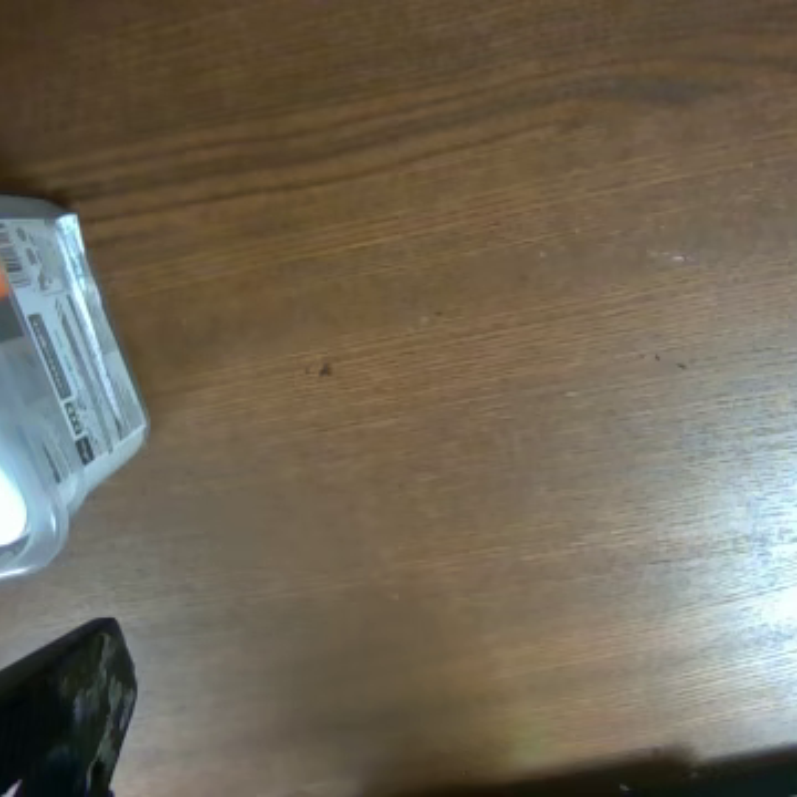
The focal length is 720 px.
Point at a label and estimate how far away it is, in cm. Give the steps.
Location: (87, 375)
Endpoints: (24, 219), (115, 445)
Size in the image = √((115 - 24)² + (445 - 219)²) = 244 px
Physical size ≈ 9.0 cm
Distance from the camera = focal length × physical size / size in the image = 720 × 9.0 / 244 = 26.6 cm
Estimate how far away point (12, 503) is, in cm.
22.0
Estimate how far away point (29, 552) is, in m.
0.228
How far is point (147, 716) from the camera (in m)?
0.362
